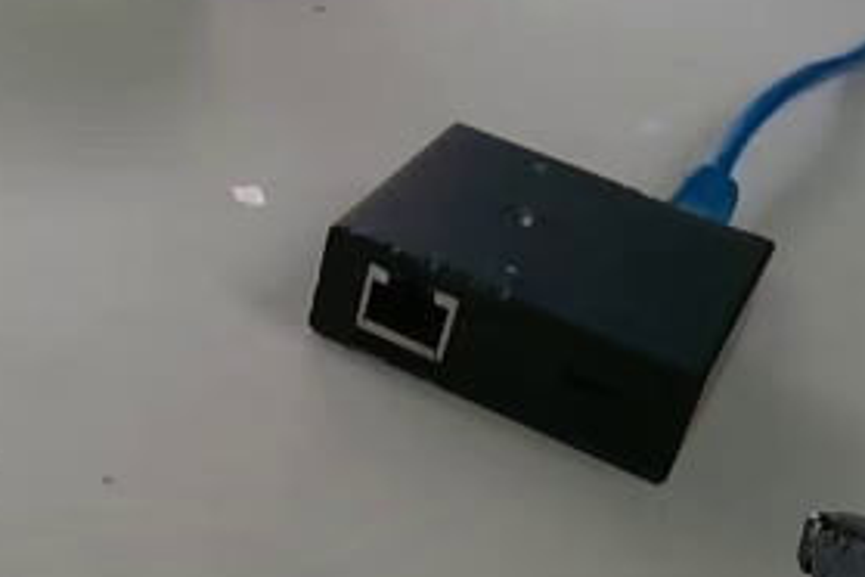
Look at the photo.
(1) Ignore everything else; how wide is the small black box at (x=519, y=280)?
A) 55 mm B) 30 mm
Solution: A) 55 mm
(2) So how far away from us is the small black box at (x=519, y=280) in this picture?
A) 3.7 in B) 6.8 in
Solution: B) 6.8 in
